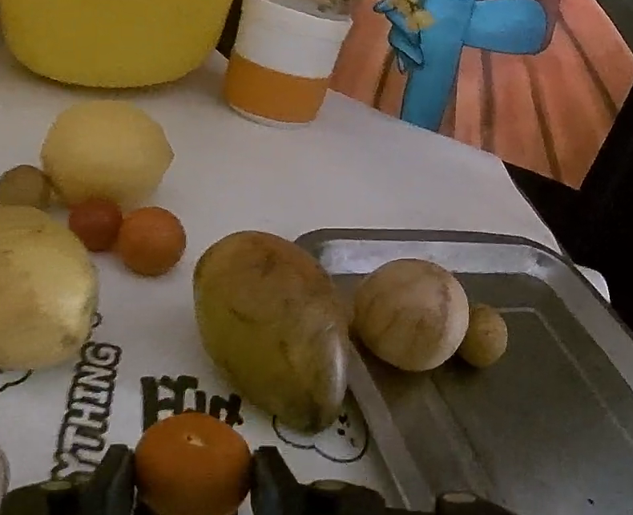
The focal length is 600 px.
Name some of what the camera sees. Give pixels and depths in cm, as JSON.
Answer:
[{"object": "pale oval fruit", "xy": [9, 286], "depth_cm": 15.6}, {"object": "mango", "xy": [272, 326], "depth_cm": 18.7}, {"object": "metal tray", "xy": [556, 403], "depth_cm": 26.7}, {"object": "yellow bowl", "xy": [107, 26], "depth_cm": 33.6}, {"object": "white-and-orange cup", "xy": [288, 58], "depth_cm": 40.5}, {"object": "tan round fruit", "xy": [409, 314], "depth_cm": 23.7}]

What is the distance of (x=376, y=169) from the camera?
17.02 inches

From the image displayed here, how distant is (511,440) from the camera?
237 mm

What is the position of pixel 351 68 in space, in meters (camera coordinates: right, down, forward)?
(0.054, -0.254, 0.778)

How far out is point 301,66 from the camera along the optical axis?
1.349 ft

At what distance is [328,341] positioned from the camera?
19.4cm

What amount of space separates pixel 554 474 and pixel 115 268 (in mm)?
209

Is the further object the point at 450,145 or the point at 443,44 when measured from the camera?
the point at 443,44

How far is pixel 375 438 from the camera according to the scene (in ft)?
0.659

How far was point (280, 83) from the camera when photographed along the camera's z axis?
0.415 m

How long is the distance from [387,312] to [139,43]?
24.5cm

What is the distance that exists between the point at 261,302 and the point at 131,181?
0.109 m

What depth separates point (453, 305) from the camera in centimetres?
24.1

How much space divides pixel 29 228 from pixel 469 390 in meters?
0.191

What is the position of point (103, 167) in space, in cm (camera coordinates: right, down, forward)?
(-9.3, -4.1, 25.0)

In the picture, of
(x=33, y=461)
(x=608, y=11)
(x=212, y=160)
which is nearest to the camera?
(x=33, y=461)

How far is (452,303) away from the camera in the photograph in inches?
9.47

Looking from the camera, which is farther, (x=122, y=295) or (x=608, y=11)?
(x=608, y=11)
